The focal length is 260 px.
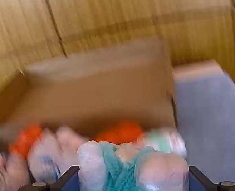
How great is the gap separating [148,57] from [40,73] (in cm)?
22.5

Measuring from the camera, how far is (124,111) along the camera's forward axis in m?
0.285

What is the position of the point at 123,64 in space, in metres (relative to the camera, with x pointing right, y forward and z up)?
(0.011, 0.507, 0.060)

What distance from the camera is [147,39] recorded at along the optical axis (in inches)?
18.59

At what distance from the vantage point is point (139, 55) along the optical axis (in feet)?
1.619

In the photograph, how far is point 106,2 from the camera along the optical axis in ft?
1.558

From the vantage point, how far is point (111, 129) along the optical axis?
0.934 ft

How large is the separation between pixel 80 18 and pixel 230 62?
30.5 centimetres

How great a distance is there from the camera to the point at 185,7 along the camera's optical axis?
45.2 cm

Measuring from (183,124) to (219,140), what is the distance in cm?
5.4

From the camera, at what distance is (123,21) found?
0.488 meters

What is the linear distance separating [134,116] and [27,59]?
37.6cm

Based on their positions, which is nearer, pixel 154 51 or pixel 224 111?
pixel 224 111

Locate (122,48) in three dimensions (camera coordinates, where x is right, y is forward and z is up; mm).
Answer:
(8, 496, 88)

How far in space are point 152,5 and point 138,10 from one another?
28 millimetres

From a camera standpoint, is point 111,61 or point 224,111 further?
point 111,61

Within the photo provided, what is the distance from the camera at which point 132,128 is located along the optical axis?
0.273 m

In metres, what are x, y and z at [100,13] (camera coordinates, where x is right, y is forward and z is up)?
(-0.032, 0.489, 0.155)

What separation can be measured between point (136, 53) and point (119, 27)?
0.197ft

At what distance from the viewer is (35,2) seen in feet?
1.644
